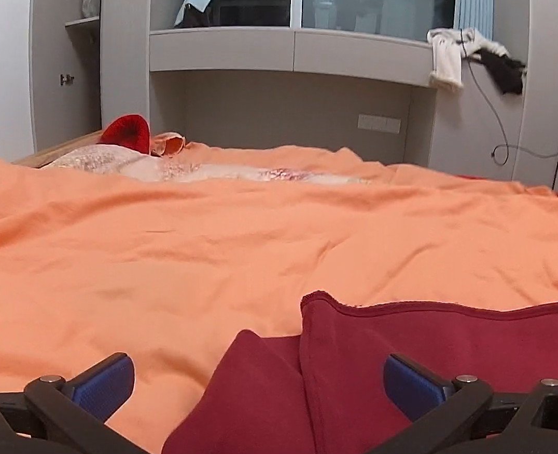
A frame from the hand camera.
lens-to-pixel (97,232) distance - 0.41 m
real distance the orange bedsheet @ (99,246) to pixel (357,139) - 2.02 m
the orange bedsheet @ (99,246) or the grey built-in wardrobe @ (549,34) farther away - the grey built-in wardrobe
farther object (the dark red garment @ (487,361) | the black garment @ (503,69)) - the black garment
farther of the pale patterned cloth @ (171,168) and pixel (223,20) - pixel (223,20)
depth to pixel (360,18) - 2.23 m
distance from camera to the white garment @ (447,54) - 1.49 m
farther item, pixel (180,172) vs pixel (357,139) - pixel (357,139)
